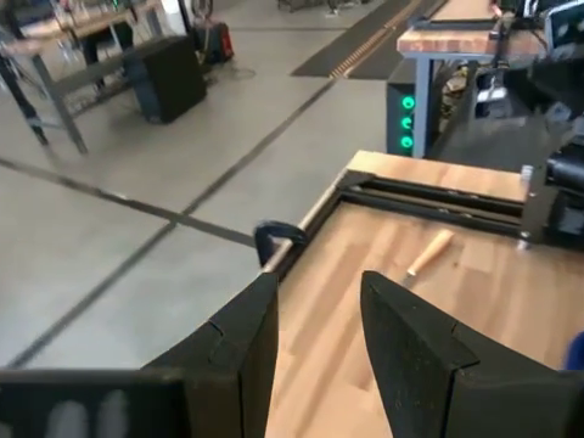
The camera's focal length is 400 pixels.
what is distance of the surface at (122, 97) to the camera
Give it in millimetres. 4137 mm from the camera.
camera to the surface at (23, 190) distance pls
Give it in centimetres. 285.8 cm from the camera.
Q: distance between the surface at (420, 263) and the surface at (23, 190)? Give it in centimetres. They're about 314.1 cm apart.
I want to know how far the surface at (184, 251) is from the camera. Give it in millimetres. Around 2067 mm.
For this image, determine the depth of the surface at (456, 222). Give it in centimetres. 66.3 cm.
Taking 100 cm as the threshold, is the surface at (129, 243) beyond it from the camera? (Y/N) Y
